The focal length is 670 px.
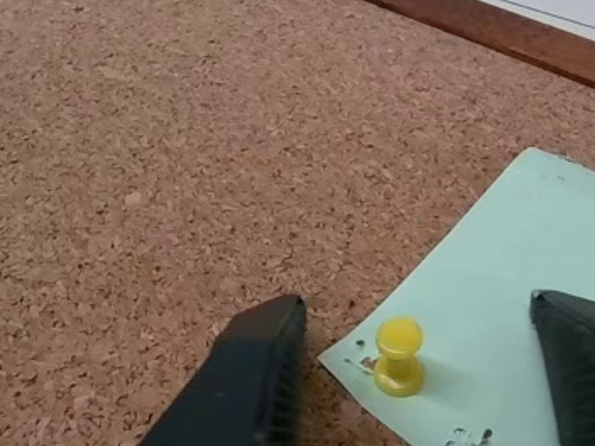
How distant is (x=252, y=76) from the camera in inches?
6.36

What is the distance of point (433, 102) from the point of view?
15.4 centimetres

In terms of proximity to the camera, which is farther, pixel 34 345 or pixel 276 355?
pixel 34 345

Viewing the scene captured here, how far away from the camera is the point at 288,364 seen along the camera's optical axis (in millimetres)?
90

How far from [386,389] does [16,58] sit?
12.5cm

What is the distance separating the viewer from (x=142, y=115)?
15.1 cm

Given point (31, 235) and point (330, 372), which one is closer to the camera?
point (330, 372)

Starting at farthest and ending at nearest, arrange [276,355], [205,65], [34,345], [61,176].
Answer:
1. [205,65]
2. [61,176]
3. [34,345]
4. [276,355]

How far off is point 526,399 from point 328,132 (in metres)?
0.073

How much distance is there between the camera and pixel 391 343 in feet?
0.302

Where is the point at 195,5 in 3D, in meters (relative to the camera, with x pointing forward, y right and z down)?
(0.187, -0.028, -0.059)

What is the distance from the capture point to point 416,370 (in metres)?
0.099

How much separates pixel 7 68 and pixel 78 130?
33mm

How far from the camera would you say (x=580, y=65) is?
0.163 metres

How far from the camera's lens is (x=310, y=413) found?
9.7 cm

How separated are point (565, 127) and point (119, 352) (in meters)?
0.107

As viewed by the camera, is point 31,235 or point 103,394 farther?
point 31,235

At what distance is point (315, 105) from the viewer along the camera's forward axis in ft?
0.502

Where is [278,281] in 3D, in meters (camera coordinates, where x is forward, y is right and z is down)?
(0.116, -0.003, 0.010)

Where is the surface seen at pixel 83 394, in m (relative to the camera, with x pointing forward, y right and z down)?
(0.100, -0.032, 0.026)

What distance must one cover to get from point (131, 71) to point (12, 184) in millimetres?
44

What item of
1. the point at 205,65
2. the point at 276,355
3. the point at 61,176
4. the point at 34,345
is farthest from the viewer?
the point at 205,65
